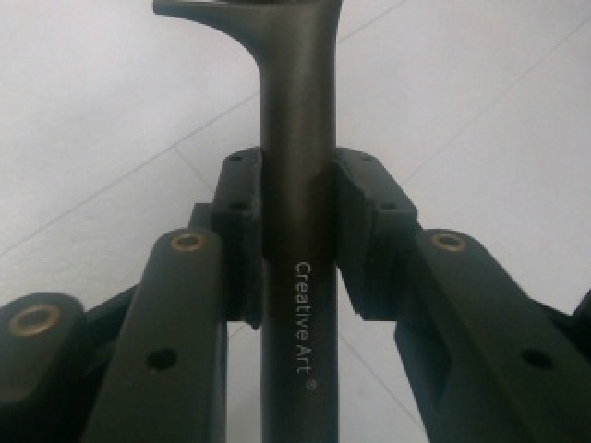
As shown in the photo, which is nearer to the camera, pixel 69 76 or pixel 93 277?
pixel 93 277

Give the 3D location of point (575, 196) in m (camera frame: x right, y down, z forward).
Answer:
(0.166, -0.015, 0.248)

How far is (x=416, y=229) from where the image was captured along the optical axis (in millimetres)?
85

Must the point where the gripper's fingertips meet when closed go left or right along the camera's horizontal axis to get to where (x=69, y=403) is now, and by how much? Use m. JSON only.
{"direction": "left", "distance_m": 0.031}

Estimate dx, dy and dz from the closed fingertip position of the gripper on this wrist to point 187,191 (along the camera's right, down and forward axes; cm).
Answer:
(-5.2, -1.1, 9.0)

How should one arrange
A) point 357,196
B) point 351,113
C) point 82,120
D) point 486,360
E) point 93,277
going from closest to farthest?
point 486,360 → point 357,196 → point 93,277 → point 82,120 → point 351,113

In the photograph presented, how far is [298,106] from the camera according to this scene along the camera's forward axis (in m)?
0.093

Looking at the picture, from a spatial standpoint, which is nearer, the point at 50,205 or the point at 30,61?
the point at 50,205

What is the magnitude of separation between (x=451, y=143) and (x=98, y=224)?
20.0 cm

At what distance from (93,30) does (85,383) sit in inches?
8.78

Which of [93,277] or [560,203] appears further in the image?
[560,203]

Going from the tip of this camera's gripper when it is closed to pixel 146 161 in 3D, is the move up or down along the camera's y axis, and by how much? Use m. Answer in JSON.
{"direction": "up", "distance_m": 0.026}

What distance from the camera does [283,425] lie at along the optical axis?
9.4cm

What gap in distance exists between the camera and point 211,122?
0.703 feet

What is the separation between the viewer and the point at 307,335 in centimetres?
9.6

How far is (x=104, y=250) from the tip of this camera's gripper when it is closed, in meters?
0.113

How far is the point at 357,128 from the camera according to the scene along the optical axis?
233 millimetres

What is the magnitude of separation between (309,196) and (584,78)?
288 millimetres

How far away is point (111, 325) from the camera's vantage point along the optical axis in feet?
0.231

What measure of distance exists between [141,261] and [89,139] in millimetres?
70

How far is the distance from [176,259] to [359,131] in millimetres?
179

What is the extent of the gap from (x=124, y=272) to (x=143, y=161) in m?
0.057

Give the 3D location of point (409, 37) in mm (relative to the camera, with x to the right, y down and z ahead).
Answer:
(74, -121, 267)

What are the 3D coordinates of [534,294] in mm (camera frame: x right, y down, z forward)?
(125, 38, 218)

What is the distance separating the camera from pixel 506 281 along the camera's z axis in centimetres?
7.1

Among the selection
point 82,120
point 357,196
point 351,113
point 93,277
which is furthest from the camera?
point 351,113

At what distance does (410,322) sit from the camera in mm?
80
